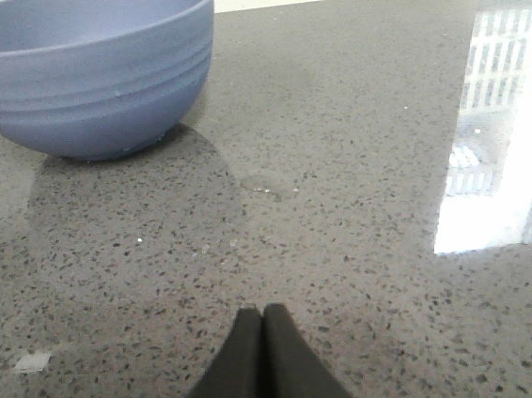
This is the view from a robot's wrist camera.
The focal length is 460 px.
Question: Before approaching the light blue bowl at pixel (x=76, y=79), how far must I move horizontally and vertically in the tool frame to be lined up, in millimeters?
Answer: 80 mm left, 56 mm up

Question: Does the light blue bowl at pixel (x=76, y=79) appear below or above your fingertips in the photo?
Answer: Above

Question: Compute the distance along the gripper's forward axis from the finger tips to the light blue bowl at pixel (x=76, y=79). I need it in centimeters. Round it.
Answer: Around 11 cm

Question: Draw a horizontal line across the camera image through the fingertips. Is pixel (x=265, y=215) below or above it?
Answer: Above

